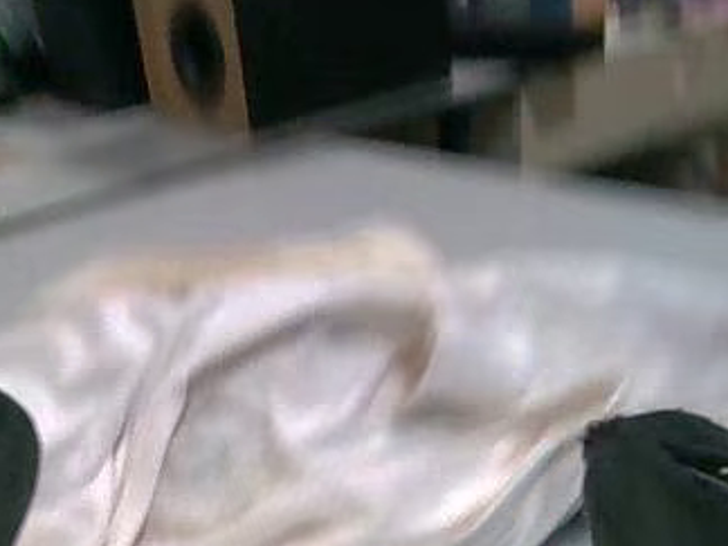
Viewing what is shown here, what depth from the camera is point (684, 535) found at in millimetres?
82

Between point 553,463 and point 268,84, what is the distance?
0.754 m

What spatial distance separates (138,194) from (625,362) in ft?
1.995

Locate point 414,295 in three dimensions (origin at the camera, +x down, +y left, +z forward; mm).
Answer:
(8, -14, 283)

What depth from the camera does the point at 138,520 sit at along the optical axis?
10.00 inches

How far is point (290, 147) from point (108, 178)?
0.587 ft

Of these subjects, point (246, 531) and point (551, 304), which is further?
point (551, 304)

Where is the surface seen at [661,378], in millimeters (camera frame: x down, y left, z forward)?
(35, -94, 308)

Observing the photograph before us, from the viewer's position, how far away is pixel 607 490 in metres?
0.097

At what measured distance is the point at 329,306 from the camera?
28.4 centimetres

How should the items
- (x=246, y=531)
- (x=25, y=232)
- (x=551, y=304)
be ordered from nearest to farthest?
1. (x=246, y=531)
2. (x=551, y=304)
3. (x=25, y=232)

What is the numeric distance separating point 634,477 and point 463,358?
0.187 metres

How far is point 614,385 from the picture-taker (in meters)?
0.285

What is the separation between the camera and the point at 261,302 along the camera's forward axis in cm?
28.8

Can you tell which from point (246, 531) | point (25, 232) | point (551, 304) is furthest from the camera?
point (25, 232)

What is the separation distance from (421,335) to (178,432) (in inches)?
3.09

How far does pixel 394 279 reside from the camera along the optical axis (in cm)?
28.7

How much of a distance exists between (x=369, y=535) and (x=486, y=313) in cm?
9.5

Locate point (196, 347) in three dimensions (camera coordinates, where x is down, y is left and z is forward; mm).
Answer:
(23, 52, 283)

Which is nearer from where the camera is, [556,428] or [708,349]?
[556,428]

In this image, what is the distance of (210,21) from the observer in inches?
37.17

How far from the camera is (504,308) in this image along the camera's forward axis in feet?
1.011

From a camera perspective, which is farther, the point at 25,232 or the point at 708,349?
the point at 25,232
